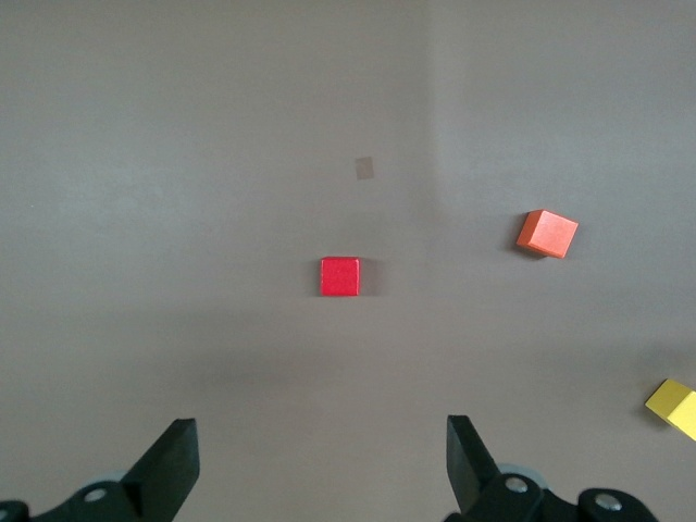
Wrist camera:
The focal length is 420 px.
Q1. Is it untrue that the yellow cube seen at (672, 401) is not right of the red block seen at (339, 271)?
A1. Yes.

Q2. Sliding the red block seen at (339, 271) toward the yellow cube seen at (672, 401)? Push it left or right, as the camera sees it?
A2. Right.

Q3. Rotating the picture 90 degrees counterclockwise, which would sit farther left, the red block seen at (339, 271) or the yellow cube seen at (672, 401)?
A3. The red block.

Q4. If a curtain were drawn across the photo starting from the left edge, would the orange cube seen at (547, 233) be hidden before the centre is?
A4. No.

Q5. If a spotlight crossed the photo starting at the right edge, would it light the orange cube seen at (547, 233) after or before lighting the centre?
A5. Before.

